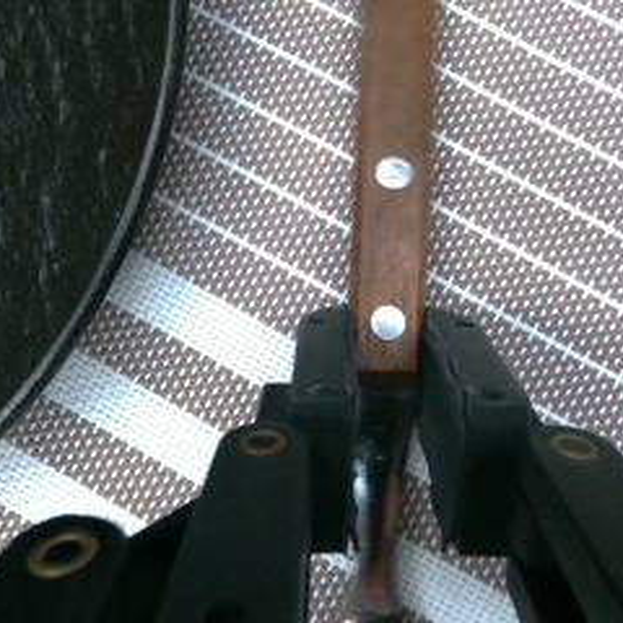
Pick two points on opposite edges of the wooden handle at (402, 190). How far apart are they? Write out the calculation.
Real span ≈ 1.1 cm
Edges: (357, 188), (429, 192)
Span in the image = √((429 − 357)² + (192 − 188)²) = 72 px
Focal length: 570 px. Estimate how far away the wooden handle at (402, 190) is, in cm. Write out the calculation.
Depth = focal length × real span / span in the image = 570 × 1.1 / 72 = 8.7 cm
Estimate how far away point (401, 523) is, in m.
0.101
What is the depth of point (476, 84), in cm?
11.7
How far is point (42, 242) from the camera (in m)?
0.096
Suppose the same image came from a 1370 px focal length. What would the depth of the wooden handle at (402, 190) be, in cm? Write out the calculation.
Depth = focal length × real span / span in the image = 1370 × 1.1 / 72 = 20.9 cm
